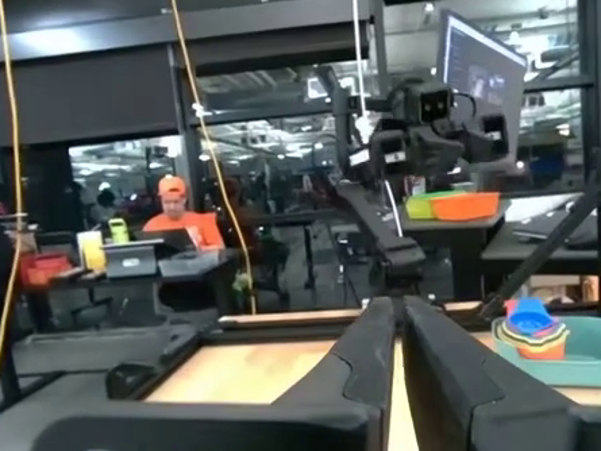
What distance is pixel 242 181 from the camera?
3.75 meters

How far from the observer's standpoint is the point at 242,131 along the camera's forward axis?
3.76m

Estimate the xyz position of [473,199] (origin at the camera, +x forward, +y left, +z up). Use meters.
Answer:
(1.094, -0.449, 0.069)

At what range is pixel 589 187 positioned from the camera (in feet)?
2.18

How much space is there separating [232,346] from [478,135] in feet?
1.82

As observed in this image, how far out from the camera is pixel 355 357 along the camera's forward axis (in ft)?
0.23

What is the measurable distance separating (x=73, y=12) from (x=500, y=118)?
363.3 centimetres

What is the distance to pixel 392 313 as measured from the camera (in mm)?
91

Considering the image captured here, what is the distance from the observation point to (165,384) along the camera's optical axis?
0.68 metres

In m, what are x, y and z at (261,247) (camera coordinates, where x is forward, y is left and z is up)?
(3.740, 0.318, -0.189)

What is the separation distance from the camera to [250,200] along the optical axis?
3.74 m

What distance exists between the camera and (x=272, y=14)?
9.988 feet

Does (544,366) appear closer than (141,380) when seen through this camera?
Yes

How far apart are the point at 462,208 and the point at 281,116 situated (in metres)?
2.68

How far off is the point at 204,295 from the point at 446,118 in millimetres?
2387

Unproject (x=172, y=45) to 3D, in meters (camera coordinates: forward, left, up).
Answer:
(3.445, 0.951, 1.353)

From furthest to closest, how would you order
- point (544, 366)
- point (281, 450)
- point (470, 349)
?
point (544, 366), point (470, 349), point (281, 450)

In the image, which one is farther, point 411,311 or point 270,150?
point 270,150

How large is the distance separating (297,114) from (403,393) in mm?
3186

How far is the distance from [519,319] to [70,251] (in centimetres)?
248.7

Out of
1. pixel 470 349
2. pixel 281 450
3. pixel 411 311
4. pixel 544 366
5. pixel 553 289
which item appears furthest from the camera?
pixel 553 289

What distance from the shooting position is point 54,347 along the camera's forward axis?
3.77 metres

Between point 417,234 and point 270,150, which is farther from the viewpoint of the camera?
point 270,150
